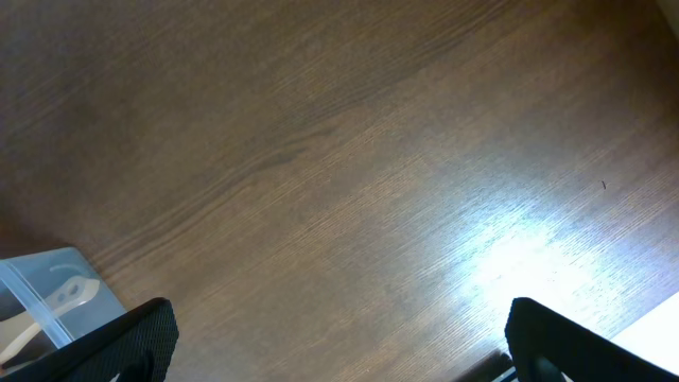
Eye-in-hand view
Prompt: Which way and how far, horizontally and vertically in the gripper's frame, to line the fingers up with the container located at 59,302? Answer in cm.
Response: left by 23.2 centimeters and down by 13.3 centimeters

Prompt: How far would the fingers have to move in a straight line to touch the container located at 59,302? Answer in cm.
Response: 30.4 centimeters

